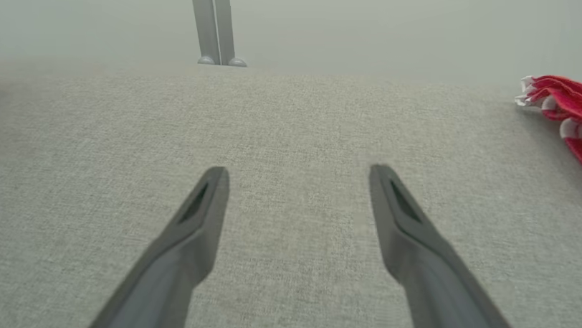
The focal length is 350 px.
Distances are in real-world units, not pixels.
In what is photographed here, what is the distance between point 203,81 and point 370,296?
271 millimetres

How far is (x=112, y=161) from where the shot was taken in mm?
248

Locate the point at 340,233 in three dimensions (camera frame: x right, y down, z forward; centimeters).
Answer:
(2.8, 4.0, 20.6)

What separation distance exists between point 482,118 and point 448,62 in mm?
435

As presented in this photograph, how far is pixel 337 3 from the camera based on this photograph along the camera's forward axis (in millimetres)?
647

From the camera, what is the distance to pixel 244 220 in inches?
8.29

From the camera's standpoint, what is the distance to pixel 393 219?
0.087 m

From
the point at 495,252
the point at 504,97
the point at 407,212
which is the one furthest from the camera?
the point at 504,97

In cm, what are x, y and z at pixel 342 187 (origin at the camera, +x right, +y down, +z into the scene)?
(3.3, 1.6, 23.5)

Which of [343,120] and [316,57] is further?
[316,57]

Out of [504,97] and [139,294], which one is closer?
[139,294]

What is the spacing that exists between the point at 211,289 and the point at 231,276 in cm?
1.2

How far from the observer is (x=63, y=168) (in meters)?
0.241

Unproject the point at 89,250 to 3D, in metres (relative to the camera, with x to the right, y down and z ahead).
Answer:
(-0.111, 0.047, 0.192)

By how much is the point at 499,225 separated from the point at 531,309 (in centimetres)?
5.4

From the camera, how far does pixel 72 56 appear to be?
0.772 metres

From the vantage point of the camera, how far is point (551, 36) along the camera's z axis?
2.121 ft

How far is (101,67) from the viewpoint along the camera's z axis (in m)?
0.389

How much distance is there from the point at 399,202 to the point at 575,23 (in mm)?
771

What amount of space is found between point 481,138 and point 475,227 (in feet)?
0.339

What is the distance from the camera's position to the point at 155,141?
267 millimetres

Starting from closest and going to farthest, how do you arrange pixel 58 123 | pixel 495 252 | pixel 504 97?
pixel 495 252
pixel 58 123
pixel 504 97

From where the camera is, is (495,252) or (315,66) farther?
(315,66)
